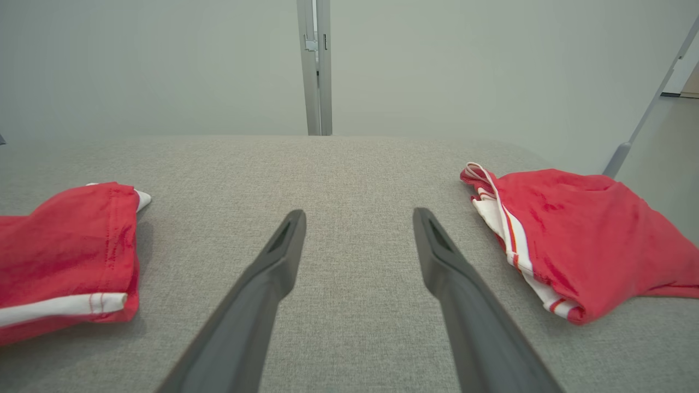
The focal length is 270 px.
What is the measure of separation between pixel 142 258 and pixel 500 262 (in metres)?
0.311

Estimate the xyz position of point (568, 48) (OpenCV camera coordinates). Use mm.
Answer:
(563, -385, 681)

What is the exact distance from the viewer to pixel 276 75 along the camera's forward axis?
703 mm

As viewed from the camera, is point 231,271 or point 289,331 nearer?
point 289,331

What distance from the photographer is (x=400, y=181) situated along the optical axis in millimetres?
336

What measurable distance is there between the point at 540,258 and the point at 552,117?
78.0 cm

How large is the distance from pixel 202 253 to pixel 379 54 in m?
0.647

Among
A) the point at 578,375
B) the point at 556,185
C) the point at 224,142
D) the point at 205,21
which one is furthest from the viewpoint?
the point at 205,21

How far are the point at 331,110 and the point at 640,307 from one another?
28.05 inches

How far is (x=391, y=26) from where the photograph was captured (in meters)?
0.654

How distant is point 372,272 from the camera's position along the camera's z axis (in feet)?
0.733

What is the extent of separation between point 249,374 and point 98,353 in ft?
0.637

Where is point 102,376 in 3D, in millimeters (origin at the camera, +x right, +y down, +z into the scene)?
(-157, 114, 160)

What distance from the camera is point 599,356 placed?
6.98 inches

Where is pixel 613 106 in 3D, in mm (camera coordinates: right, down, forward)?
(769, -263, 766)

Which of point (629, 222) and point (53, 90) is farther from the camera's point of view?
point (53, 90)

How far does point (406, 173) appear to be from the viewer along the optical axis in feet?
1.161

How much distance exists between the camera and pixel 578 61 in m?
0.697

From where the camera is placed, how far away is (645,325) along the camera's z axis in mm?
194

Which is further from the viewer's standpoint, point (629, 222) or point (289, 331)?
point (629, 222)

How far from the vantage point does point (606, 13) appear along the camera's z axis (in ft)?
2.077

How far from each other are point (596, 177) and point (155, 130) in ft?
3.242

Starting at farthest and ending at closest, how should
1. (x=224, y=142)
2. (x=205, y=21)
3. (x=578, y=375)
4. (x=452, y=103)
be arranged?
(x=452, y=103)
(x=205, y=21)
(x=224, y=142)
(x=578, y=375)
